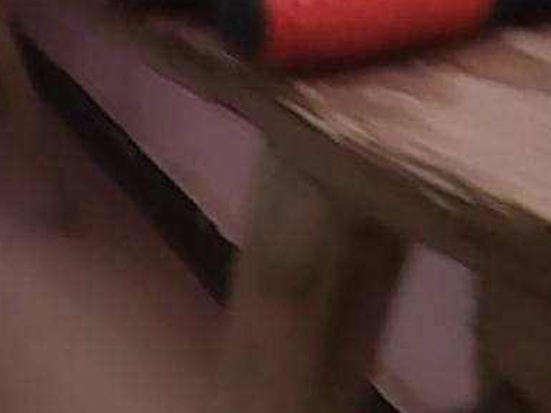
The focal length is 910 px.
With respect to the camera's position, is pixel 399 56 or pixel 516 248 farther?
pixel 399 56

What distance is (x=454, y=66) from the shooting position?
23.1 centimetres

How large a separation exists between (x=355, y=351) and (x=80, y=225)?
0.868m

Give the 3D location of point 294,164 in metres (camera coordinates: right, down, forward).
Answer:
(0.005, -0.011, 0.239)

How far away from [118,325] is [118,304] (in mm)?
26

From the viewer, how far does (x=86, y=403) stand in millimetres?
996

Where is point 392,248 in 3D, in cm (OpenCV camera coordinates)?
(2.9, 1.0, 22.2)

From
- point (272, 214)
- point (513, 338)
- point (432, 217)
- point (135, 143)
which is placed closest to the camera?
point (432, 217)

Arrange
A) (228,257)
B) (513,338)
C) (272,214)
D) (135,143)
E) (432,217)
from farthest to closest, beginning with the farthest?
(135,143) > (228,257) > (513,338) > (272,214) > (432,217)

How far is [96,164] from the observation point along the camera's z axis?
1072 mm

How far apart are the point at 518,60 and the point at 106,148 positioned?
34.56 inches

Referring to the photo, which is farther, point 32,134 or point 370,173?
point 32,134

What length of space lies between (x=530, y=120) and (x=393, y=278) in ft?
0.170

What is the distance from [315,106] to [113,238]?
2.914 feet

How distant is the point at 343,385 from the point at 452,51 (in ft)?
0.328

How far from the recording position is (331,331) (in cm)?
25.5

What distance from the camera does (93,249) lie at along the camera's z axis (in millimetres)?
1086

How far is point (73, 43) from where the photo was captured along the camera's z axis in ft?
3.426

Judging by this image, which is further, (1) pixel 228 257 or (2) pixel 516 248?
(1) pixel 228 257

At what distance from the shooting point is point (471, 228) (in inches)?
6.98

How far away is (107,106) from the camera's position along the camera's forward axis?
104.8 cm

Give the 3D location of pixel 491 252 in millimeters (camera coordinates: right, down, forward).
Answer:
(42, 9, 176)

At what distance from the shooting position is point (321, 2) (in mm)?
207
